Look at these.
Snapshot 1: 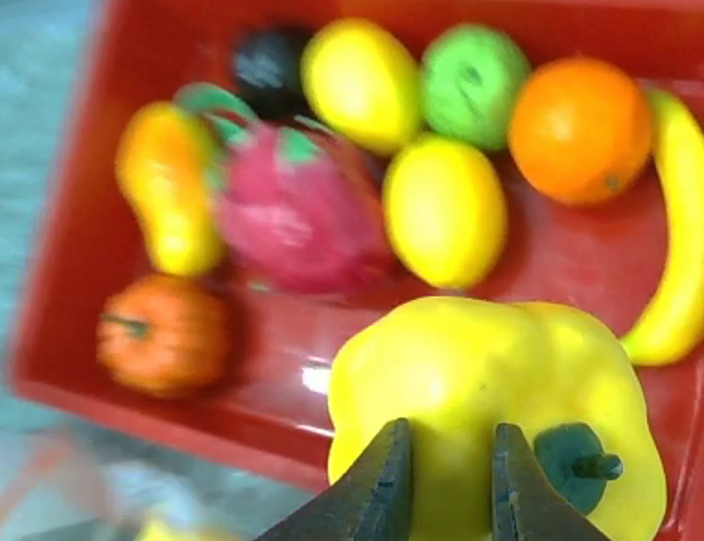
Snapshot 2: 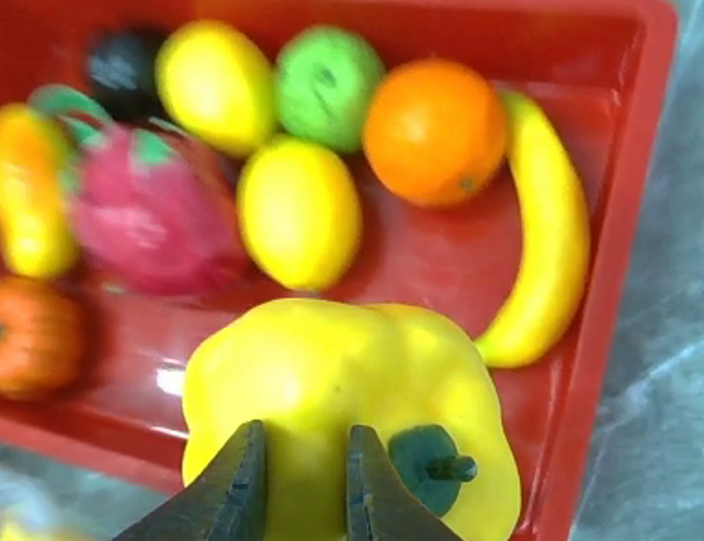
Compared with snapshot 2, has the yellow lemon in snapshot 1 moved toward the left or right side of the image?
right
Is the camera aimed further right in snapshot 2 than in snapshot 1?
yes
